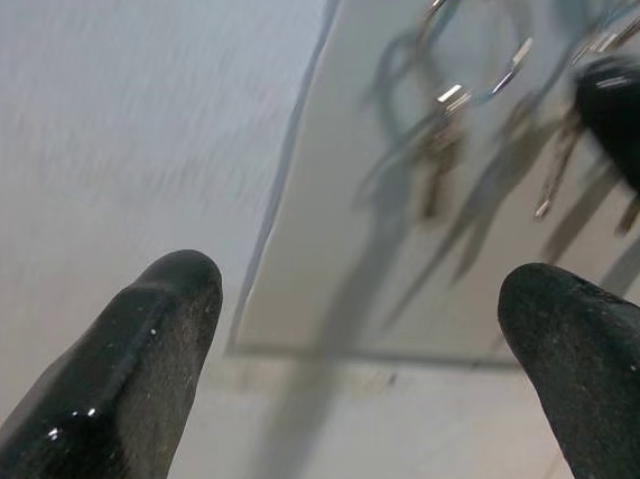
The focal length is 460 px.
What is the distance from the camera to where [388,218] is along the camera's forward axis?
205mm

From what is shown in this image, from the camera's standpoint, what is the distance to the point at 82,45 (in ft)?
0.48

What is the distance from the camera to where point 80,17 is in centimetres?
14.4

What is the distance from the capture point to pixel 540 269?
0.308ft

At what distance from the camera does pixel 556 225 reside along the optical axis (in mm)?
235

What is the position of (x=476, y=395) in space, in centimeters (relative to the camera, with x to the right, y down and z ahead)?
(9.9, 9.9, 28.4)

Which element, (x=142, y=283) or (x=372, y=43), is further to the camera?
(x=372, y=43)

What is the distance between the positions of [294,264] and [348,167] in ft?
0.16

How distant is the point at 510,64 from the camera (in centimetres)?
18.7

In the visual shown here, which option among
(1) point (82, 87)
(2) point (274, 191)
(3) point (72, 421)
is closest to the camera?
(3) point (72, 421)

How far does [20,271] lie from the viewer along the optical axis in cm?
17.2

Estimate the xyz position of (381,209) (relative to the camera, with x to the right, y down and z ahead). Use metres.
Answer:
(0.027, -0.013, 0.202)

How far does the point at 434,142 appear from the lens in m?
0.19

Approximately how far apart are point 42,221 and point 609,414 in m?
0.18

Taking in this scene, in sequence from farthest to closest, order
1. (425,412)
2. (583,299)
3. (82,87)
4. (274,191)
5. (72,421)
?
(425,412) > (274,191) > (82,87) > (583,299) > (72,421)

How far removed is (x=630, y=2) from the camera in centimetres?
19.0

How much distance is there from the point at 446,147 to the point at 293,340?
0.12m

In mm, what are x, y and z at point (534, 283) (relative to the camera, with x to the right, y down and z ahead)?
(44, 9, 92)

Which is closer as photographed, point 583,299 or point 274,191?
point 583,299

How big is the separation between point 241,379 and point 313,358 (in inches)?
1.44

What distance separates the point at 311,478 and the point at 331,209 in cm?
17.3

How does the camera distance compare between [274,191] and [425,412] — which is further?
[425,412]

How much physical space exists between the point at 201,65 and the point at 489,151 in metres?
0.13
